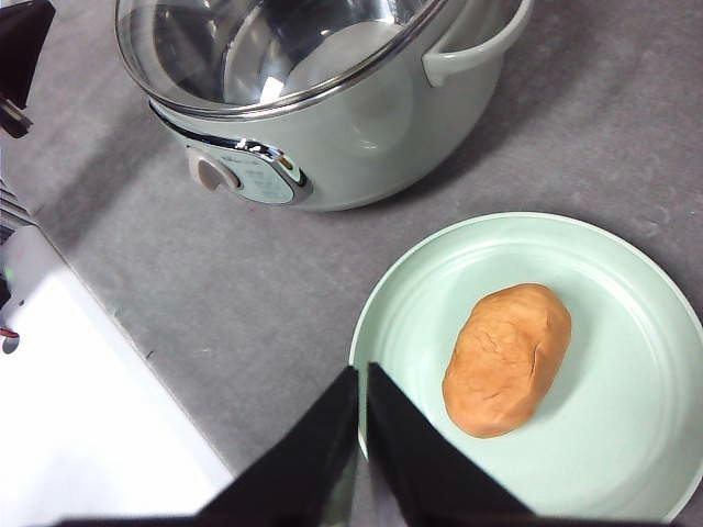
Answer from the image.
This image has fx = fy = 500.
Between the potato seen at 505,358 and the spot at 586,129, the one closer to the camera is the potato seen at 505,358.
Measured point to point, the spot at 468,383 and the steamer seen at 320,132 are 16 centimeters apart.
The distance from the camera to the plate seen at 626,417 is 28 centimeters.
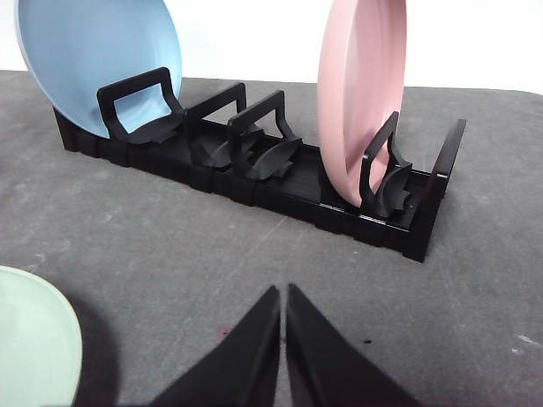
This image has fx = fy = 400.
Between the upright blue plate seen at 93,54 and the pink plate seen at 362,90, the one closer to the camera is the pink plate.
Measured point to point, the upright blue plate seen at 93,54 and the black dish rack seen at 257,169 are 22 centimeters apart.
The distance from the camera to the black dish rack seen at 257,169 is 38 centimeters.
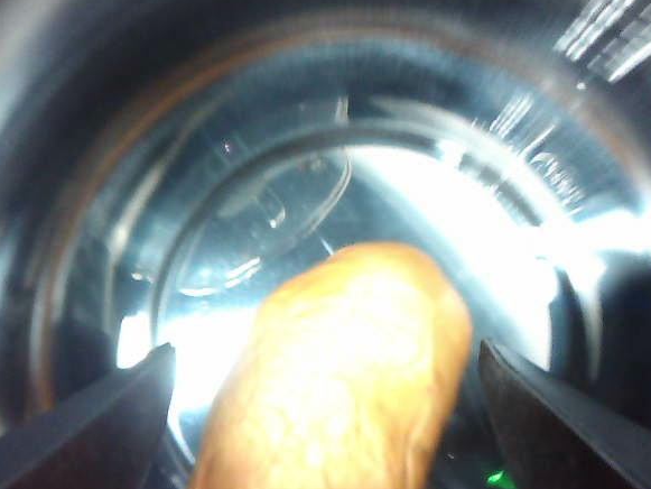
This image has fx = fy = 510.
Between the spot at 319,136 and the potato seen at 337,387, the one closer to the camera is the potato seen at 337,387.
Measured point to point, the potato seen at 337,387 and the spot at 315,259 are 9 centimeters apart.
The distance from the camera to the spot at 108,444 is 9 centimeters.
